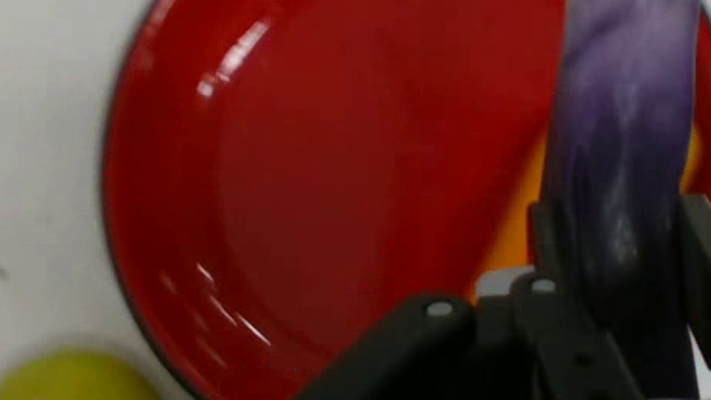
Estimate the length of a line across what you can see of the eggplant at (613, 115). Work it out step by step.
Real size ≈ 2.7 cm
Endpoints: (553, 115), (693, 116)
Apparent size = √((693 - 553)² + (116 - 115)²) = 140 px
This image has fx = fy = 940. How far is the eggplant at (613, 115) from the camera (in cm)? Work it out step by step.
Depth = focal length · real size / apparent size = 940 · 2.7 / 140 = 18.1 cm
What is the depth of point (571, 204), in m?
0.180
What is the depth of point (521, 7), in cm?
39.1
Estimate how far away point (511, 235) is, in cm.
36.8
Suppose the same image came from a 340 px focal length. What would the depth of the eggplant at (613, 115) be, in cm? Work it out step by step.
Depth = focal length · real size / apparent size = 340 · 2.7 / 140 = 6.6 cm
